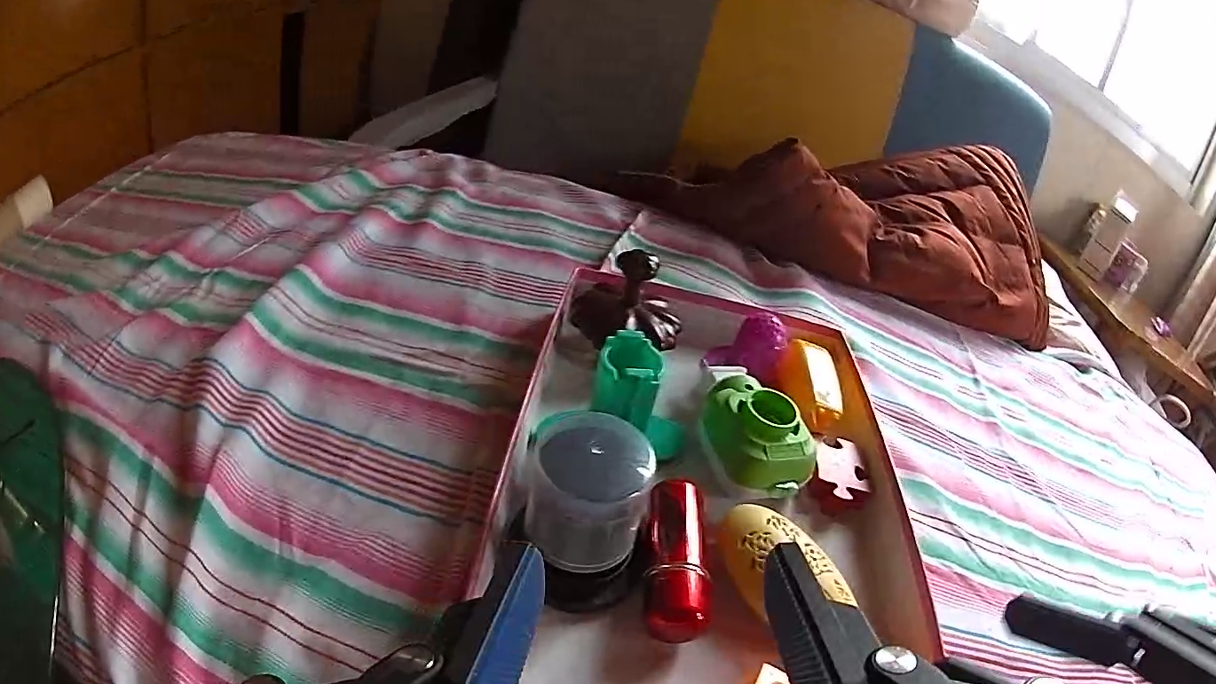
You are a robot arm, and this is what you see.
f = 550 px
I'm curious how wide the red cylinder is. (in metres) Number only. 0.022
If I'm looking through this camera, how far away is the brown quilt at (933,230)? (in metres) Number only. 0.531
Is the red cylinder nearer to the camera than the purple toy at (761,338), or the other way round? red cylinder
